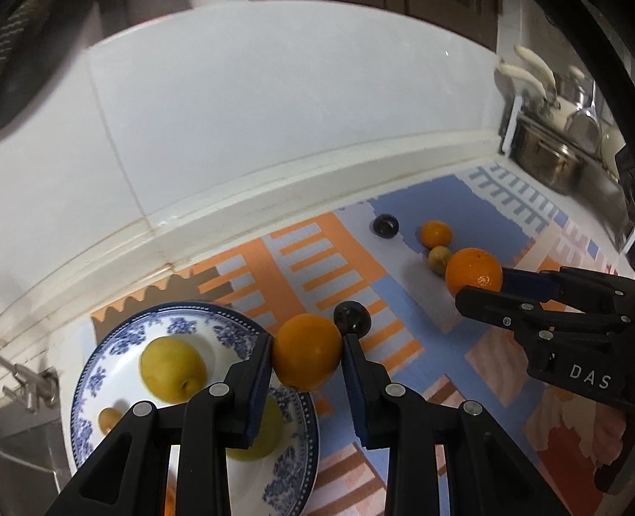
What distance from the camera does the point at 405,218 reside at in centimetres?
30.0

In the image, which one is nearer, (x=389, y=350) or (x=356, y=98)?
(x=389, y=350)

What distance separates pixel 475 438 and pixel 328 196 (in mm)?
300

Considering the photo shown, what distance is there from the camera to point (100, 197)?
0.179m

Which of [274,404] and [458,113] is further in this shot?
[458,113]

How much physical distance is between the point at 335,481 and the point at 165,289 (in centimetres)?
22.4

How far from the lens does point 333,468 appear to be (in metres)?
0.129

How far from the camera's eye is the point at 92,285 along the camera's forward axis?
206 millimetres

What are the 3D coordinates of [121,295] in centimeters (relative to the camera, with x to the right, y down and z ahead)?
(-20.8, 3.6, 21.9)

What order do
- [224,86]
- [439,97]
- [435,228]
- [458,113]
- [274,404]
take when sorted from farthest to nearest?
1. [458,113]
2. [439,97]
3. [435,228]
4. [224,86]
5. [274,404]

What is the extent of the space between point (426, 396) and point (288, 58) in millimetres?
313

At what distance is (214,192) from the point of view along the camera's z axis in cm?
25.2

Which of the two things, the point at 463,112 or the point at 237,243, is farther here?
the point at 463,112

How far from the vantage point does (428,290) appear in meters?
0.228

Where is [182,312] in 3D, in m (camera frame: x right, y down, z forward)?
(-0.117, 0.046, 0.201)

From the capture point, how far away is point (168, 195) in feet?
0.737

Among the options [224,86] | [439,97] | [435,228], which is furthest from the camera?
[439,97]

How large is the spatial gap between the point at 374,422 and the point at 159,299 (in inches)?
9.07

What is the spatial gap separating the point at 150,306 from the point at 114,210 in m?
0.103

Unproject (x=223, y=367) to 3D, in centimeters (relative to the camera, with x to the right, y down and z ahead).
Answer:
(-7.0, 8.2, 17.5)

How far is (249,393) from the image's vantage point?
0.073 meters

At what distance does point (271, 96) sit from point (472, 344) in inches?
11.42

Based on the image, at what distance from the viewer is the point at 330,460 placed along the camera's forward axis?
0.134 m
